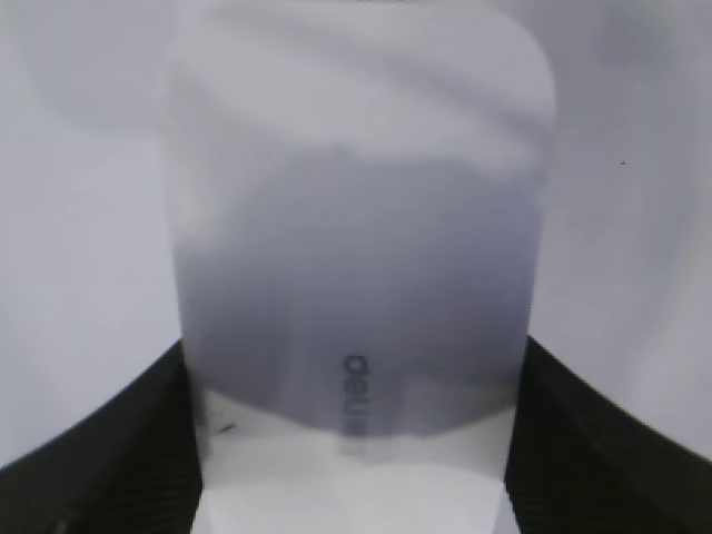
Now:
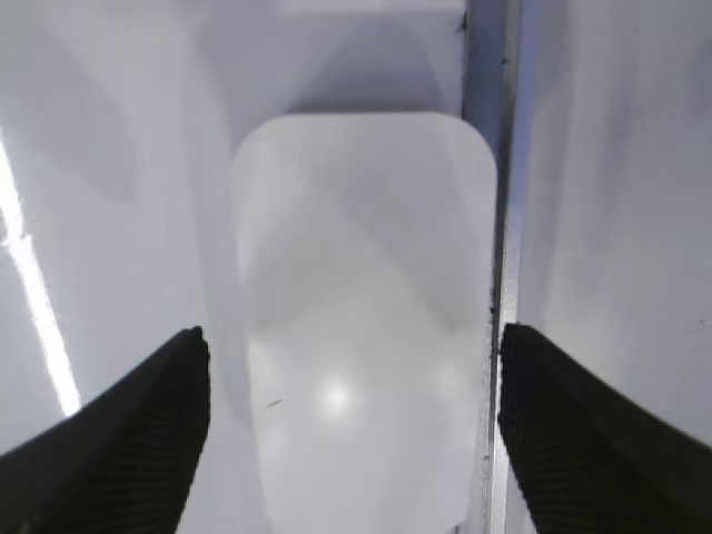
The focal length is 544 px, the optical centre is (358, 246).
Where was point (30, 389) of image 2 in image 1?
[109, 309]
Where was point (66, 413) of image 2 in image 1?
[130, 327]
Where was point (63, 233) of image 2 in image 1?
[149, 200]
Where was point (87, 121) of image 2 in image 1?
[172, 135]
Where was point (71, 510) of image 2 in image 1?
on the gripper
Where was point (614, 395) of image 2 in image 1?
on the gripper
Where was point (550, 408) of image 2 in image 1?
on the gripper
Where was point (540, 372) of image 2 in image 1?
on the gripper
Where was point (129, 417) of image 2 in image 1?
on the gripper
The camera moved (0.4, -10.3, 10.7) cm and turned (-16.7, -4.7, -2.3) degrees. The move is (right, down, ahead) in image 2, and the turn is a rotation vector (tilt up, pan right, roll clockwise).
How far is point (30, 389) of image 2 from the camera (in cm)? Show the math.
Match in image 1: (109, 309)
Lens distortion: small
Corrected for the turn = (109, 309) rotated by (16.7, 4.7, 2.3) degrees = (160, 141)
Disparity in y = 141 - 389 = -248 px
Pixels from centre = 141 - 246 = -105 px
Depth = (focal length * move down - pixels from centre * move ahead) / disparity = (544 * (-10.3) - (-105) * 10.7) / (-248) = (-5603.2 - (-1123.5)) / (-248) = -4479.7 / (-248) = 18.1 cm
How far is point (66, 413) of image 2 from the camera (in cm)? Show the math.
Match in image 1: (130, 327)
Lens distortion: small
Corrected for the turn = (130, 327) rotated by (16.7, 4.7, 2.3) degrees = (181, 159)
Disparity in y = 159 - 413 = -254 px
Pixels from centre = 159 - 246 = -87 px
Depth = (focal length * move down - pixels from centre * move ahead) / disparity = (544 * (-10.3) - (-87) * 10.7) / (-254) = (-5603.2 - (-930.9)) / (-254) = -4672.3 / (-254) = 18.4 cm
